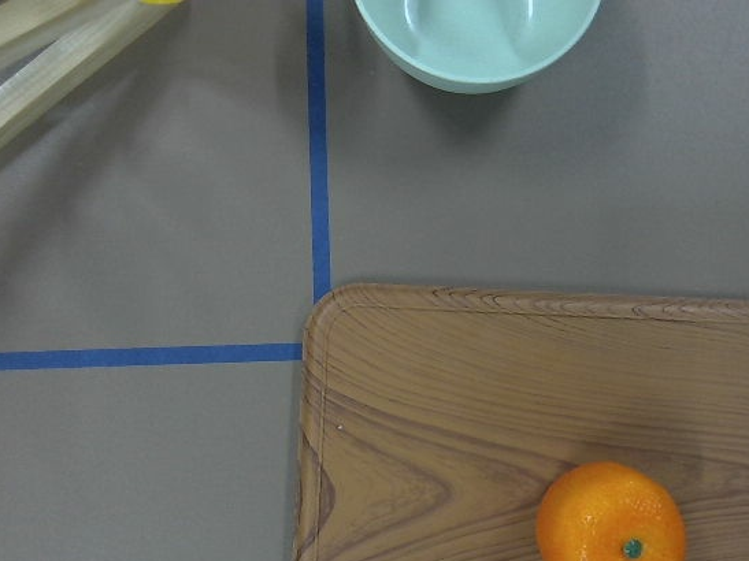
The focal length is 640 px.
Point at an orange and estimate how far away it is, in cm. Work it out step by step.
Pixel: (610, 527)
Endpoints: (537, 535), (683, 535)
Span in the image = 683 − 537 = 146 px
Real span ≈ 7.1 cm
Depth = focal length × real span ÷ span in the image = 640 × 7.1 ÷ 146 = 31.1 cm
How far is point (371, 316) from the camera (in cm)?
36.0
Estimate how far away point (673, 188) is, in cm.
38.2
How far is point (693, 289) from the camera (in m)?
0.378
